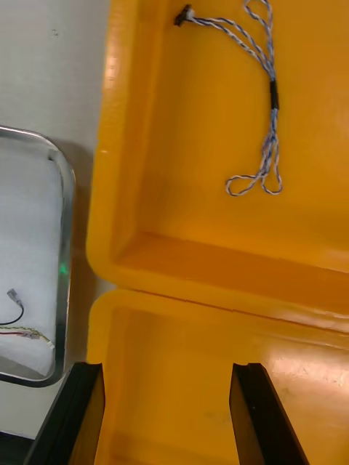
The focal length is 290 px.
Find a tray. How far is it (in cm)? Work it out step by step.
Pixel: (172, 121)
Opposite edges: (218, 31), (218, 306)
Span in the image = 306 - 31 = 275 px
True span ≈ 19.6 cm
Distance = focal length × true span / span in the image = 290 × 19.6 / 275 = 20.7 cm
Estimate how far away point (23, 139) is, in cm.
21.4
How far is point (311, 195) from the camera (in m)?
0.231
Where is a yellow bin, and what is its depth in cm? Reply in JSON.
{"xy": [203, 281], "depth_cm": 20.1}
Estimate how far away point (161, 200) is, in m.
0.247
